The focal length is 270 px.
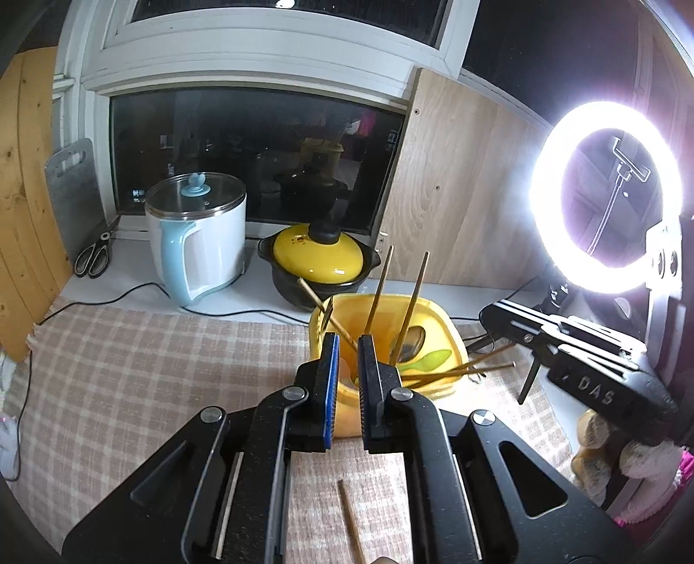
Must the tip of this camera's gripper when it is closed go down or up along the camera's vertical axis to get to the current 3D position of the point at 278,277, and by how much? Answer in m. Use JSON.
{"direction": "up", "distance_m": 0.031}

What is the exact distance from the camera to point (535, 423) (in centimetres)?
31.7

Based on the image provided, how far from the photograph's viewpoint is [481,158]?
430mm

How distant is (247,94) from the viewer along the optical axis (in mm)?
380

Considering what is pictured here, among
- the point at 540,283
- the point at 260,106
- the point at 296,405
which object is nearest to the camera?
the point at 296,405

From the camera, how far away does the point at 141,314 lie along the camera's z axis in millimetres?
316

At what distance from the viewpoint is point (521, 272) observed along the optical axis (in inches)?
24.37

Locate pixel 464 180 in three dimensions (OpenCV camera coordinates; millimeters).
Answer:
(220, -178, 450)

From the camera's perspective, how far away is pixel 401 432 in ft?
0.22

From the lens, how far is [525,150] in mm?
430

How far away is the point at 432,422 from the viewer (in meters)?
0.06

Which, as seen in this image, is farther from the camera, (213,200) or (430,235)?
(430,235)

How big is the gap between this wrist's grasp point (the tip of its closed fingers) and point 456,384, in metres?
0.13

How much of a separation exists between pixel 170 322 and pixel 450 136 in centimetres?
54.6

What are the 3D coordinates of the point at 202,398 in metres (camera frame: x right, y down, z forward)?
(-0.173, 0.148, 0.259)

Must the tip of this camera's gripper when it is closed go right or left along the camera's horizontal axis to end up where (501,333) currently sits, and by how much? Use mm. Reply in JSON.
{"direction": "right", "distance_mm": 97}

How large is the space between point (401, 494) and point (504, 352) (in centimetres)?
34.4

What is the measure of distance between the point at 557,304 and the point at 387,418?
1.226 feet

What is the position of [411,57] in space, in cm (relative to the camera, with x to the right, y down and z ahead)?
(10.6, -36.5, 33.0)

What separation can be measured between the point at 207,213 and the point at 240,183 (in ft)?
0.36

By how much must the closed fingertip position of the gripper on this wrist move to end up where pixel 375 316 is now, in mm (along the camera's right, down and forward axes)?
(29, 9, 152)

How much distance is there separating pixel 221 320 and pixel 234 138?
337 mm

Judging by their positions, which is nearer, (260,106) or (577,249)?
(577,249)

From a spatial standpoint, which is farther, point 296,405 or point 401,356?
point 401,356

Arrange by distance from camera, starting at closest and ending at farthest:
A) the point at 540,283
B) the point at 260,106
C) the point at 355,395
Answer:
the point at 355,395
the point at 260,106
the point at 540,283

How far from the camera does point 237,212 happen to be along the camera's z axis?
35.8 cm

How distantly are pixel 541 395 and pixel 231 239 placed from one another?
604 millimetres
